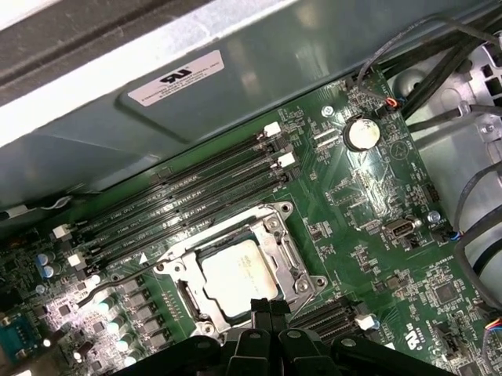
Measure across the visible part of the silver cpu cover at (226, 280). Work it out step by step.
Physical span ≈ 8.3 cm
Edges: (183, 300), (297, 249)
Apparent span = sqrt((297 - 183)^2 + (300 - 249)^2) = 125 px
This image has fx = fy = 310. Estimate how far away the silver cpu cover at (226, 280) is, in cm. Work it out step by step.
Distance from the camera = focal length * physical span / apparent span = 310 * 8.3 / 125 = 20.6 cm
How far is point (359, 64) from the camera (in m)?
0.20
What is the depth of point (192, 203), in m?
0.21
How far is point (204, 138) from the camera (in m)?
0.20
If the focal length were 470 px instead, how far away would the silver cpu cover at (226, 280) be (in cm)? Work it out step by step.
Distance from the camera = focal length * physical span / apparent span = 470 * 8.3 / 125 = 31.2 cm
